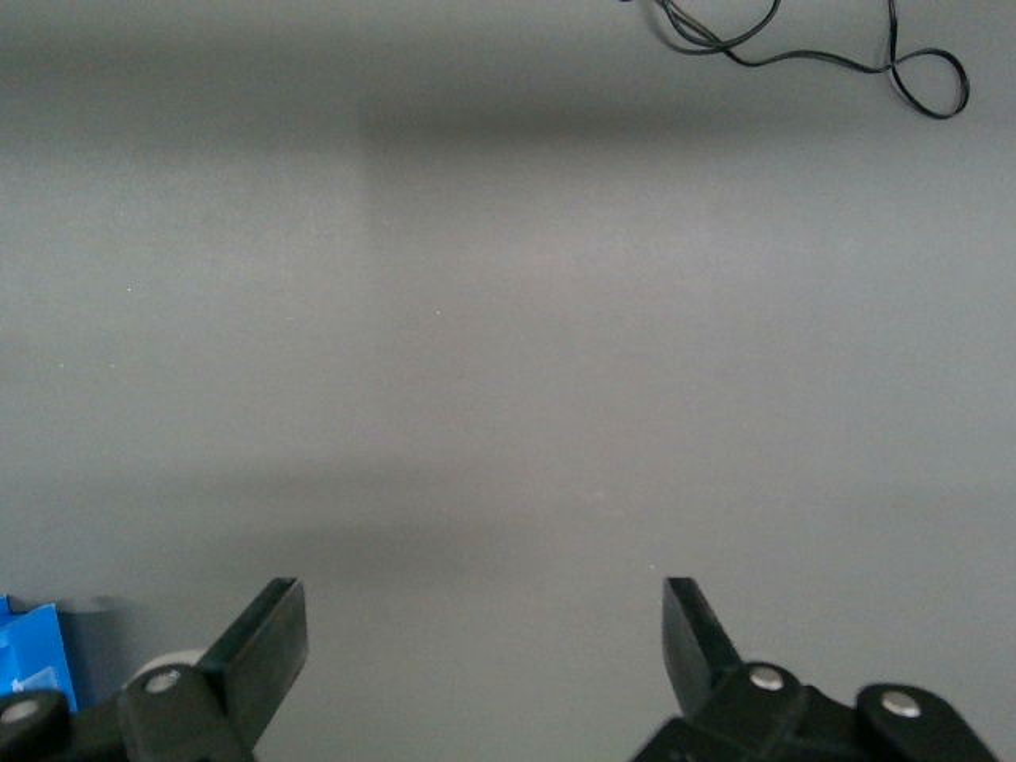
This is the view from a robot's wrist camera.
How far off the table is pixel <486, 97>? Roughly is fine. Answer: Roughly 0 mm.
